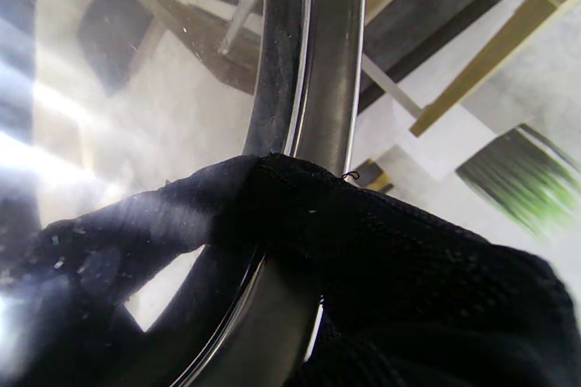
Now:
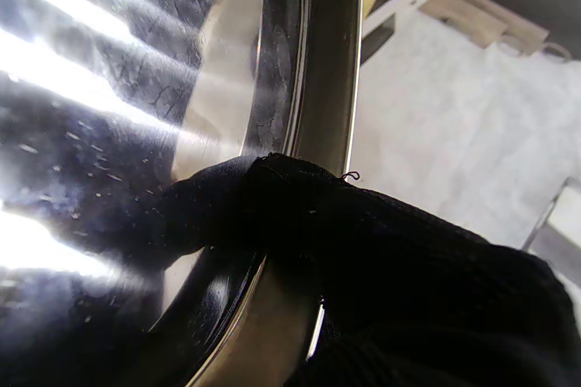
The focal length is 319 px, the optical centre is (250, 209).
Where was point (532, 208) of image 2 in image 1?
out of view
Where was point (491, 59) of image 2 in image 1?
out of view
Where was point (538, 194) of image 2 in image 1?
out of view
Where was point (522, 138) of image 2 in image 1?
out of view
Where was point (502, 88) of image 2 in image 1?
out of view
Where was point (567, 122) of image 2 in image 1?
out of view
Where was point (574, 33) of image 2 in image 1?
out of view
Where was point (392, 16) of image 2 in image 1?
out of view
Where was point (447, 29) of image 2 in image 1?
out of view
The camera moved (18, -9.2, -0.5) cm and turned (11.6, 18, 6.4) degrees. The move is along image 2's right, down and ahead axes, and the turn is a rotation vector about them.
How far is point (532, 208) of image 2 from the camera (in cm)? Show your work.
Same point in image 1: out of view, so can't triangulate
Depth ≈ 49.0 cm
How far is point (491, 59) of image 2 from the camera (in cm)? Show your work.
Same point in image 1: out of view, so can't triangulate
Depth ≈ 56.9 cm
